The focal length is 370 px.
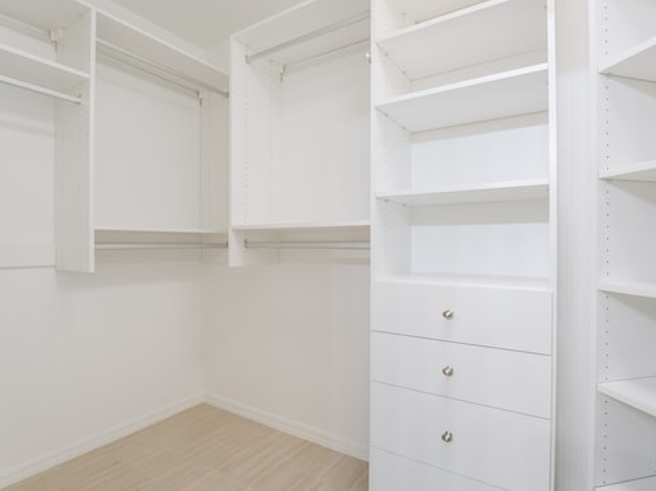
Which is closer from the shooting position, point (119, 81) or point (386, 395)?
point (386, 395)

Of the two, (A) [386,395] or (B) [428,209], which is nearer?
(A) [386,395]

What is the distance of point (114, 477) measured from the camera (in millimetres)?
1925

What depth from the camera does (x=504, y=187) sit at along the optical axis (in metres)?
1.25

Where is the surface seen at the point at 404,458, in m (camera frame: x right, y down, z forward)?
(0.31, 0.84, 1.46)

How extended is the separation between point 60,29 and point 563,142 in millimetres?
2499

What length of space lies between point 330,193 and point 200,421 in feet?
5.65

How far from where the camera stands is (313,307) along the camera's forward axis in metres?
2.27

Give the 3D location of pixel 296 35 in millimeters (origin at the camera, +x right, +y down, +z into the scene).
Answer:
(-165, -1126, 1980)

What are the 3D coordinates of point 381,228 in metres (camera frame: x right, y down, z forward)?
(0.23, -0.07, 1.58)

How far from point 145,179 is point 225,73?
86 cm

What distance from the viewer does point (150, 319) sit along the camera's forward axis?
8.11ft

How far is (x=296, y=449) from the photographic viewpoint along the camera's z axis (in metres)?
2.17

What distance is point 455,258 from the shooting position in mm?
1753

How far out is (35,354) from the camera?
1.96 metres

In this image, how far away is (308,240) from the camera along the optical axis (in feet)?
7.57

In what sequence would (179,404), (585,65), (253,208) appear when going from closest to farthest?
(585,65) < (253,208) < (179,404)

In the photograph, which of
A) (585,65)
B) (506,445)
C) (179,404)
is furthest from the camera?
(179,404)

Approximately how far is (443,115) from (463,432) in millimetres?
1295

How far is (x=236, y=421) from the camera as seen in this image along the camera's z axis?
2.50m

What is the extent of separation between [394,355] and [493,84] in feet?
3.57

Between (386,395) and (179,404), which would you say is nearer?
(386,395)

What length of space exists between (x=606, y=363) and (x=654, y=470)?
0.41 m
